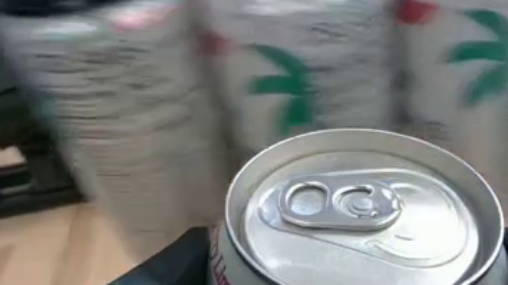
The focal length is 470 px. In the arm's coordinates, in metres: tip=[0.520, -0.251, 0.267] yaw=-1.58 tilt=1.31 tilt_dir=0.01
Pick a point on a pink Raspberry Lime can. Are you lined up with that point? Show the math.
Pink Raspberry Lime can: pixel (362, 279)
Spot straight below the gripper: (368, 255)
Offset right in the image: about -0.002 m
Offset up in the image: about -0.024 m
Image right, in the arm's axes = (cos(yaw), sin(yaw)) = (cos(-1.58), sin(-1.58)) = (-0.009, -1.000)
Image up, in the arm's axes = (-sin(yaw), cos(yaw)) = (1.000, -0.009)
Move = offset right * image right + offset up * image up = -0.002 * (-0.009, -1.000) + (-0.024) * (1.000, -0.009) = (-0.024, 0.002) m
New position = tip + move = (0.520, -0.251) + (-0.024, 0.002) = (0.496, -0.249) m
Length of the move = sqrt((-0.024)^2 + 0.002^2) = 0.024 m
Lined up (within 0.02 m)? 0.024 >= 0.02, so no
